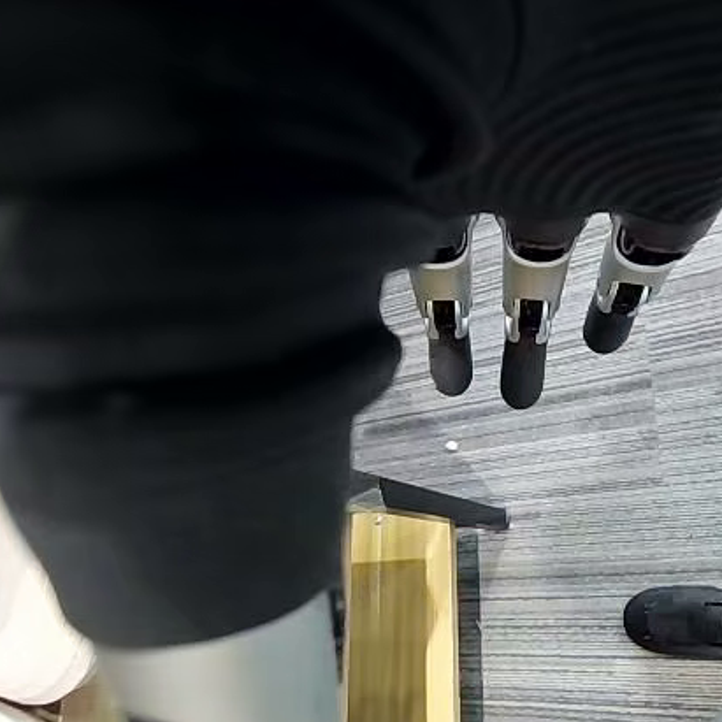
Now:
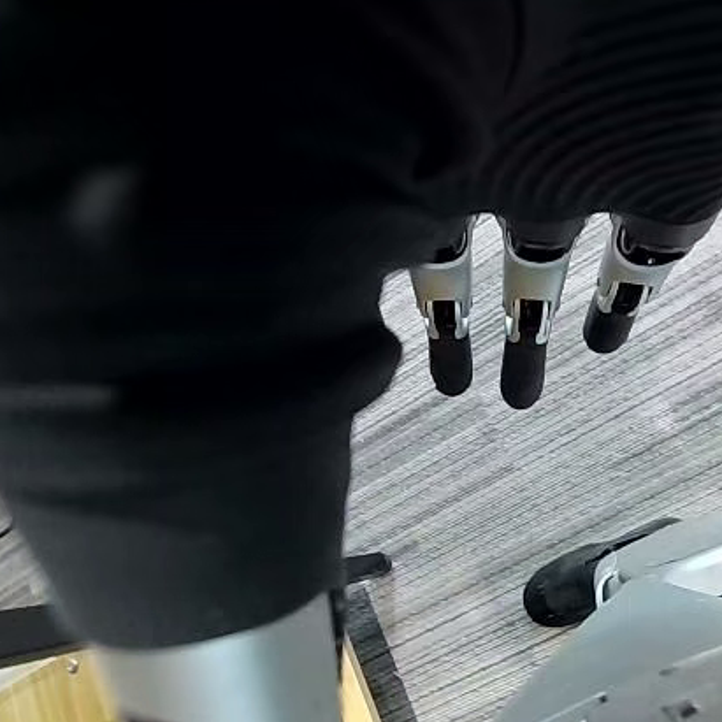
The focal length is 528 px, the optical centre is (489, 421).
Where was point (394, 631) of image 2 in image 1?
[490, 585]
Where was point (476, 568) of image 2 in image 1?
[588, 561]
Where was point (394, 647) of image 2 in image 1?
[485, 599]
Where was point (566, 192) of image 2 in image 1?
on the gripper
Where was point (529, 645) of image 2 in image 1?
[613, 654]
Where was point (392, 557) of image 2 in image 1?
[512, 518]
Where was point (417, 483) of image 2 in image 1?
[559, 461]
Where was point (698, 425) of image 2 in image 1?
out of view
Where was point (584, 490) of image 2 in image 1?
out of view
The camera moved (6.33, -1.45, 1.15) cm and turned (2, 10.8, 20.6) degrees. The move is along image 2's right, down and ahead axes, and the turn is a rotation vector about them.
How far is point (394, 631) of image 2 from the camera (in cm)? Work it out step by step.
Match in image 1: (490, 585)
Lens distortion: small
With the camera's turn undone = (490, 585) rotated by (-2, -10.8, -20.6) degrees = (454, 613)
Disparity in x = 454 - 394 = 60 px
Pixels from centre = 454 - 489 = -35 px
Depth = (focal length × move right - pixels from centre × move ahead) / disparity = (528 × 6.33 - (-35) × 1.15) / 60 = (3342.24 - (-40.25)) / 60 = 3382.49 / 60 = 56.4 cm
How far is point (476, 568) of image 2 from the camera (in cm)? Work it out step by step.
Match in image 1: (588, 561)
Lens distortion: small
With the camera's turn undone = (588, 561) rotated by (-2, -10.8, -20.6) degrees = (535, 551)
Disparity in x = 535 - 476 = 59 px
Pixels from centre = 535 - 489 = 46 px
Depth = (focal length × move right - pixels from centre × move ahead) / disparity = (528 × 6.33 - 46 × 1.15) / 59 = (3342.24 - 52.9) / 59 = 3289.34 / 59 = 55.8 cm
